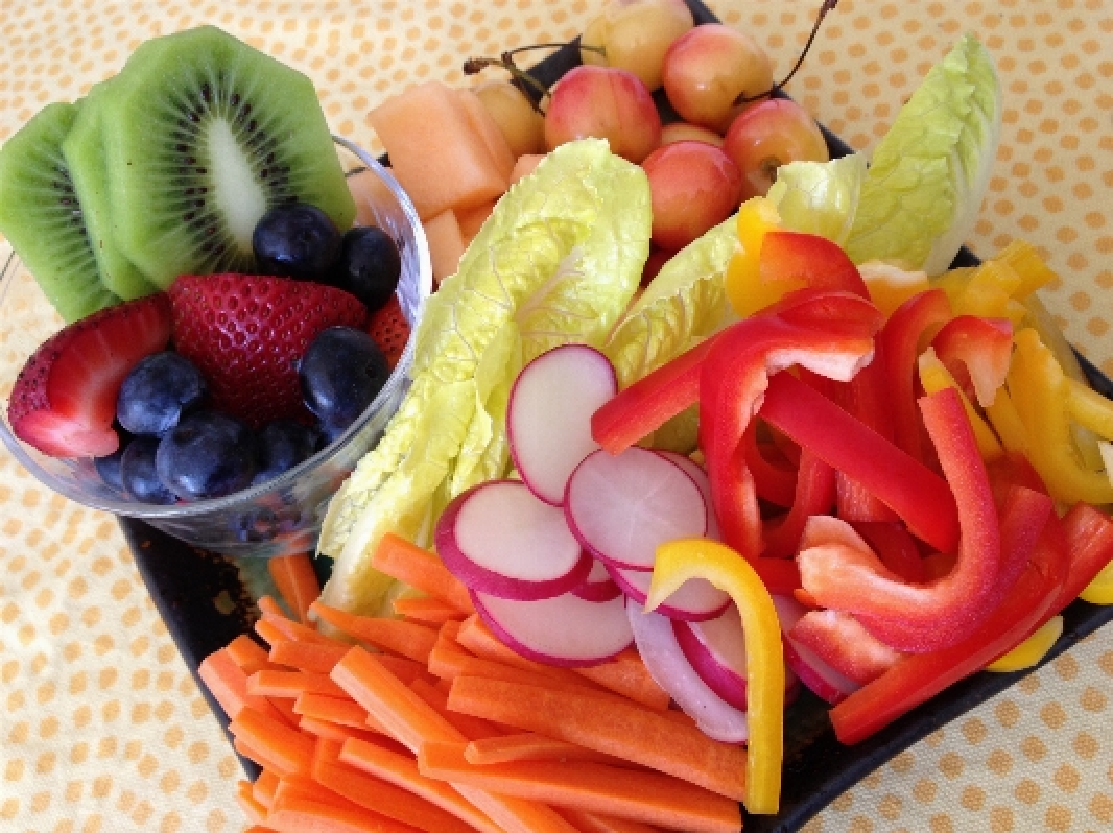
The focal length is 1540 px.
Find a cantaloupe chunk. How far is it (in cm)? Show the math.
Position in the image: (437, 149)
Edges: (395, 97), (481, 203)
Apparent span = sqrt((481 - 395)**2 + (203 - 97)**2) = 136 px
Real span ~ 3.6 cm
Distance = focal length * real span / apparent span = 1540 * 3.6 / 136 = 40.8 cm
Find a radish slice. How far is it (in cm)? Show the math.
Position in the image: (558, 627)
Edges: (477, 612), (631, 637)
Apparent span = sqrt((631 - 477)**2 + (637 - 612)**2) = 156 px
Real span ~ 3.2 cm
Distance = focal length * real span / apparent span = 1540 * 3.2 / 156 = 31.6 cm
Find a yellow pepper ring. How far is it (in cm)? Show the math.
Position in the image: (756, 652)
Edges: (702, 539), (777, 808)
Apparent span = sqrt((777 - 702)**2 + (808 - 539)**2) = 279 px
Real span ~ 5.5 cm
Distance = focal length * real span / apparent span = 1540 * 5.5 / 279 = 30.4 cm
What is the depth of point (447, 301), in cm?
34.7
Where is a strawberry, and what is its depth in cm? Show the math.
Position in the image: (255, 337)
Edges: (174, 341), (362, 324)
Apparent span = sqrt((362 - 174)**2 + (341 - 324)**2) = 189 px
Real span ~ 4.3 cm
Distance = focal length * real span / apparent span = 1540 * 4.3 / 189 = 35.0 cm
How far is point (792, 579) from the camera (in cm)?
31.2
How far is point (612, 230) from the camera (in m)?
0.35
